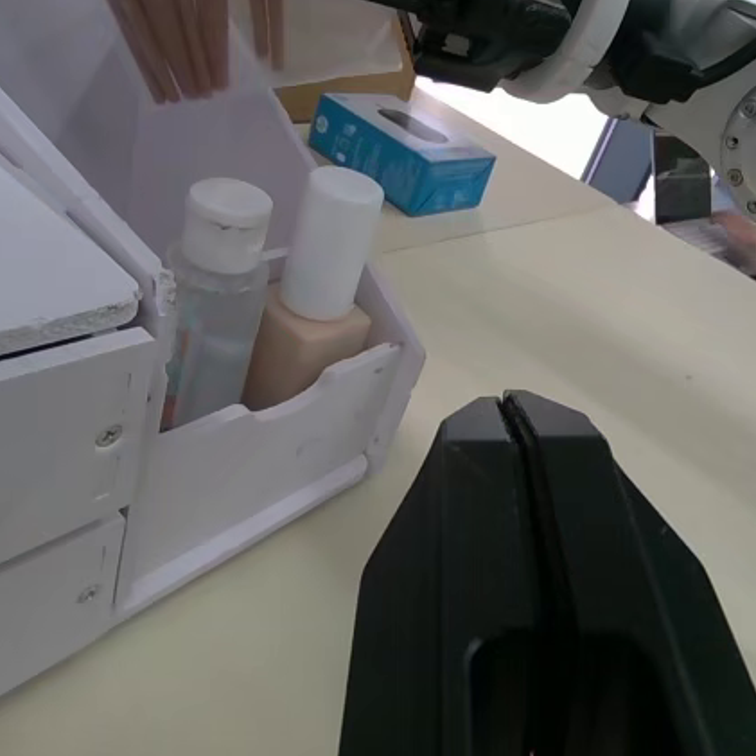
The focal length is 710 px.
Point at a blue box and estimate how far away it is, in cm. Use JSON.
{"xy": [430, 169], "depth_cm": 49.5}
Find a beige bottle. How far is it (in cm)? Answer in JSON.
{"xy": [315, 325], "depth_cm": 23.7}
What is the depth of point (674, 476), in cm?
35.7
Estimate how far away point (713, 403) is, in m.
0.434
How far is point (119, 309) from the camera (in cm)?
14.1
